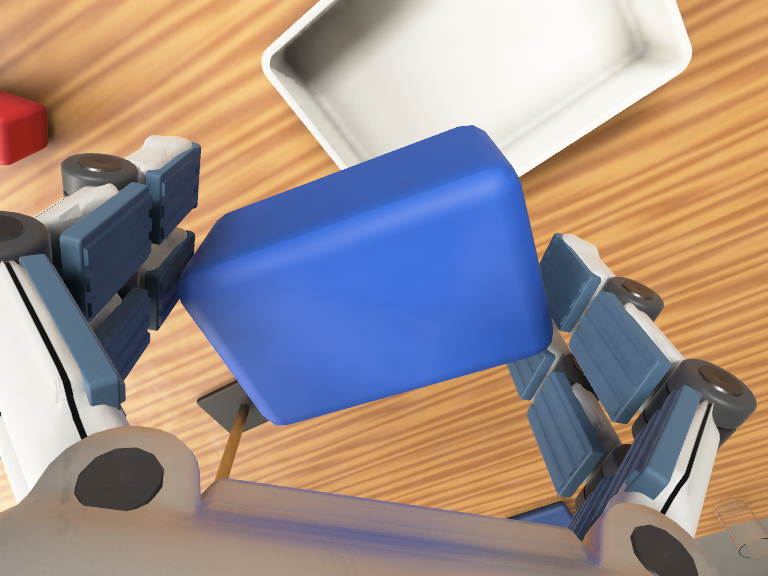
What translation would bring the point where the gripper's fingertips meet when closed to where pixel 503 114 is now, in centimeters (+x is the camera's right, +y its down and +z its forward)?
(13.2, -17.8, 35.8)

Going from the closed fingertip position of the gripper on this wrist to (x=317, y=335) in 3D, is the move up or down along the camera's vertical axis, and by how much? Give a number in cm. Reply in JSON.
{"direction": "down", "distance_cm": 2.0}

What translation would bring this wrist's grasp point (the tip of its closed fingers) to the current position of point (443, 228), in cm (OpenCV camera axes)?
(1.9, -0.8, -3.5)

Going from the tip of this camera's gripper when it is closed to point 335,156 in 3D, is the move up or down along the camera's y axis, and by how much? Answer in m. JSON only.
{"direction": "up", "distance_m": 0.119}

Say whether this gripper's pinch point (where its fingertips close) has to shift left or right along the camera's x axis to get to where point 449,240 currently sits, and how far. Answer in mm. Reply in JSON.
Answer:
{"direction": "right", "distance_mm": 21}

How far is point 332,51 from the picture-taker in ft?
1.551

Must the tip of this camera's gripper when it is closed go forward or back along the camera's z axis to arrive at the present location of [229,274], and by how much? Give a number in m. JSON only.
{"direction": "back", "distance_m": 0.028}

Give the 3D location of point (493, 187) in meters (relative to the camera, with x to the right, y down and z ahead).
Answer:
(0.025, -0.023, 0.110)

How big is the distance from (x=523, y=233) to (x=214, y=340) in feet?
0.285

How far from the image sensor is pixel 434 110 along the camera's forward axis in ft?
1.653

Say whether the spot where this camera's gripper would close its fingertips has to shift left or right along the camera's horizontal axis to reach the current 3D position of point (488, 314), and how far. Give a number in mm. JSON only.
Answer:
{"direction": "right", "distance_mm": 33}

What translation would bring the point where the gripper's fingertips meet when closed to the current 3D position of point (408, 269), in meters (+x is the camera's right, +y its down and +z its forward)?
(0.011, 0.002, -0.029)

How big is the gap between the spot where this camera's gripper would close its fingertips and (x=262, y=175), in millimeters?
435

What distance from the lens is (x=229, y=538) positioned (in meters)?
0.044

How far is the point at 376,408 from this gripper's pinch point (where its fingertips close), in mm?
627

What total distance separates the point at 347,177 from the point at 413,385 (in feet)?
0.212

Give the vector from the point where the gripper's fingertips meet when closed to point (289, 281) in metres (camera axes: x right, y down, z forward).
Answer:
(-0.019, 0.005, -0.028)

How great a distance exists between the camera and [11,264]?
72 millimetres

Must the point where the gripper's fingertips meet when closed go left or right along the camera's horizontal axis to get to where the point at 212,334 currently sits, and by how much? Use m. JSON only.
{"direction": "left", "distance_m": 0.042}

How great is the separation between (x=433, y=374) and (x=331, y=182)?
2.53 inches
